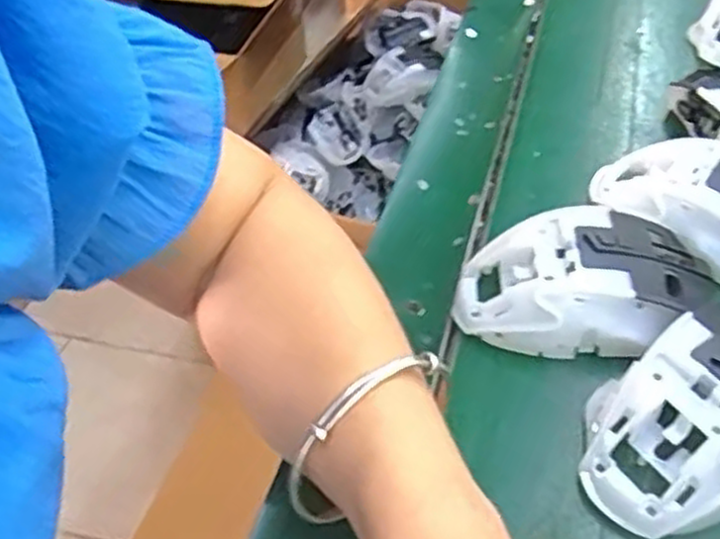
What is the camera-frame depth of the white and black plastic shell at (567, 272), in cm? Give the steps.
Edge pixels: (455, 289), (716, 289)
True size across the line of sight ≈ 11.9 cm
Size in pixels = 716 - 455 = 261 px
Focal length ≈ 770 px
Distance = focal length * true size / size in pixels = 770 * 11.9 / 261 = 35.1 cm
